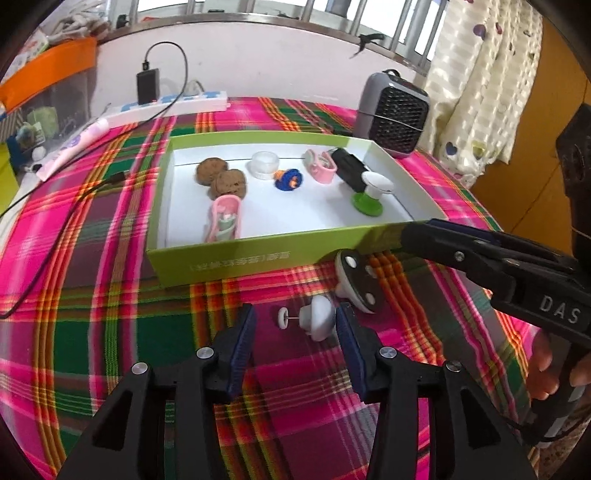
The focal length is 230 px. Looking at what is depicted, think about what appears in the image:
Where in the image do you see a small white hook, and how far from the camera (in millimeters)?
[316, 321], 111 millimeters

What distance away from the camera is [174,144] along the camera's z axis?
18.2 centimetres

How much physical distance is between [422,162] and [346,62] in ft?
1.16

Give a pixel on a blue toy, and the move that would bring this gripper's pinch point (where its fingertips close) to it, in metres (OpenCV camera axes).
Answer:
(289,180), offset (-0.005, -0.098, 0.067)

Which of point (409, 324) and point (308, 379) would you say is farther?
point (409, 324)

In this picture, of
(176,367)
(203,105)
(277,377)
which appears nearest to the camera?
(176,367)

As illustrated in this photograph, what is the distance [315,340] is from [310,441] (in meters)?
0.06

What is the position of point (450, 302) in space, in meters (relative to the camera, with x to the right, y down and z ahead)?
(0.138, 0.045, 0.164)

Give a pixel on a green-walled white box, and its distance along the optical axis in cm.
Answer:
(259, 255), 12.9 cm

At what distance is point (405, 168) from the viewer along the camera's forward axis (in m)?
0.31

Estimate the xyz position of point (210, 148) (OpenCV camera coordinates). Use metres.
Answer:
(-0.085, -0.103, 0.202)

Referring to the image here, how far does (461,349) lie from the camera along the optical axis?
134 millimetres

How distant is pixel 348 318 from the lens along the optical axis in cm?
10.1

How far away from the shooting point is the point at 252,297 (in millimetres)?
135

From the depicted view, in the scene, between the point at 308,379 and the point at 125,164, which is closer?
the point at 308,379

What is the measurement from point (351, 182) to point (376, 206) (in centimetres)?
4.1

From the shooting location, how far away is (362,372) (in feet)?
0.23

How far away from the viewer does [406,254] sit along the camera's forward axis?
7.30 inches

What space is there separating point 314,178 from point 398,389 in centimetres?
20.9

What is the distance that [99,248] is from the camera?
12.8cm

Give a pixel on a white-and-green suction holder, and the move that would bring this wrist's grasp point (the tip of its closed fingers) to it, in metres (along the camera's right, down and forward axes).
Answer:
[369, 192], offset (0.069, -0.089, 0.067)
